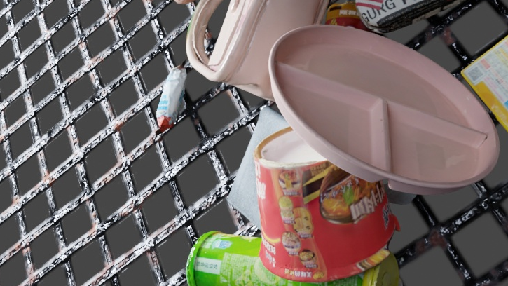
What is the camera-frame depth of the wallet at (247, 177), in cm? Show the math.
Opposite edges: (273, 108), (242, 215)
Real span parallel to the image plane ~ 12.3 cm
Apparent span = sqrt((273 - 242)**2 + (215 - 108)**2) = 111 px
Focal length ~ 640 px
Distance from the camera = focal length * real span / apparent span = 640 * 12.3 / 111 = 70.9 cm
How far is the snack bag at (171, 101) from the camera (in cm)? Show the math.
Opposite edges: (182, 64), (163, 131)
Real span parallel to the image plane ~ 9.1 cm
Apparent span = sqrt((182 - 163)**2 + (131 - 64)**2) = 70 px
Distance from the camera = focal length * real span / apparent span = 640 * 9.1 / 70 = 83.2 cm
